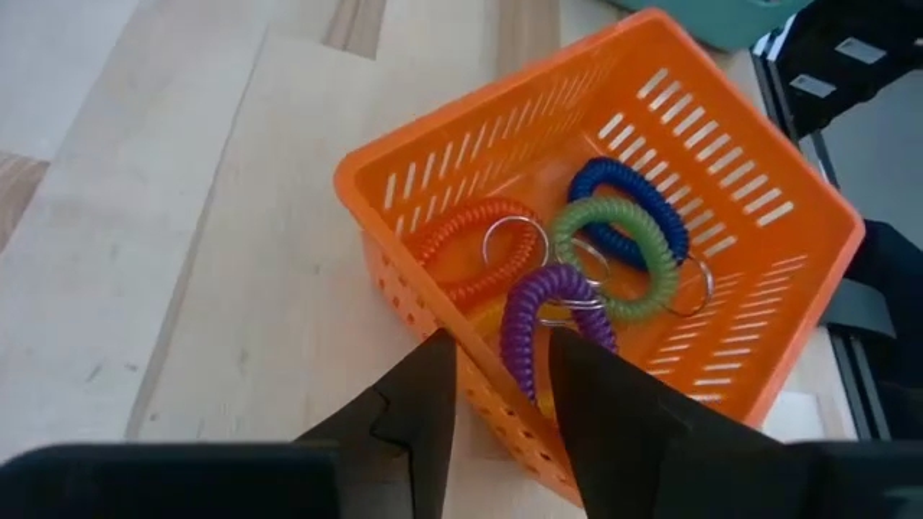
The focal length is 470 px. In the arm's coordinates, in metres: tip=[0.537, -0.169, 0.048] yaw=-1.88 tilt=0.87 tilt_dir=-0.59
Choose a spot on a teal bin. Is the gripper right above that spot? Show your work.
Teal bin: at (729, 22)
Going straight down, the gripper lands at: (478, 367)
Error right in the image ≈ 0.157 m
Error up in the image ≈ 0.213 m
Image right, in the arm's axes = (cos(yaw), sin(yaw)) = (cos(-1.88), sin(-1.88)) = (-0.304, -0.953)
Image up, in the arm's axes = (-sin(yaw), cos(yaw)) = (0.953, -0.304)
Move = error right * image right + error up * image up = 0.157 * (-0.304, -0.953) + 0.213 * (0.953, -0.304) = (0.155, -0.214) m
Goal = tip + move = (0.537, -0.169) + (0.155, -0.214) = (0.692, -0.383) m
Distance to move = sqrt(0.155^2 + (-0.214)^2) = 0.264 m
Lined up (within 0.02 m)? 0.264 >= 0.02, so no
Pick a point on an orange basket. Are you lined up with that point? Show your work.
Orange basket: at (629, 98)
Going straight down, the gripper lands at: (478, 367)
Error right in the image ≈ 0.068 m
Error up in the image ≈ 0.118 m
Image right, in the arm's axes = (cos(yaw), sin(yaw)) = (cos(-1.88), sin(-1.88)) = (-0.304, -0.953)
Image up, in the arm's axes = (-sin(yaw), cos(yaw)) = (0.953, -0.304)
Move = error right * image right + error up * image up = 0.068 * (-0.304, -0.953) + 0.118 * (0.953, -0.304) = (0.092, -0.101) m
Goal = tip + move = (0.537, -0.169) + (0.092, -0.101) = (0.629, -0.270) m
Distance to move = sqrt(0.092^2 + (-0.101)^2) = 0.137 m
Lined up (within 0.02 m)? 0.137 >= 0.02, so no
